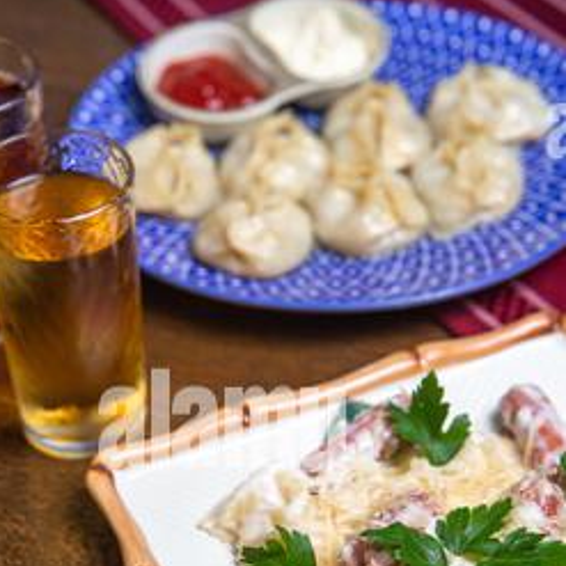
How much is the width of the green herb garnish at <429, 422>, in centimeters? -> To fit around the green herb garnish at <429, 422>, the fingers should spread 2.8 centimeters.
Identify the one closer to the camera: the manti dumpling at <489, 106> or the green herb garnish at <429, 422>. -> Of the manti dumpling at <489, 106> and the green herb garnish at <429, 422>, the lower depth value goes to the green herb garnish.
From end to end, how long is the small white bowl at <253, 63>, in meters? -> Taking its longest dimension, the small white bowl at <253, 63> measures about 0.121 meters.
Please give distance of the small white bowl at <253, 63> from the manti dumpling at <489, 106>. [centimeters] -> The straight-line distance between the small white bowl at <253, 63> and the manti dumpling at <489, 106> is 12.4 centimeters.
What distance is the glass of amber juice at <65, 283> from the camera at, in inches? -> The estimated depth of the glass of amber juice at <65, 283> from the camera is 28.4 inches.
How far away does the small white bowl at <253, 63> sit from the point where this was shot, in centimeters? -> The small white bowl at <253, 63> appears at a camera distance of 93.0 centimeters.
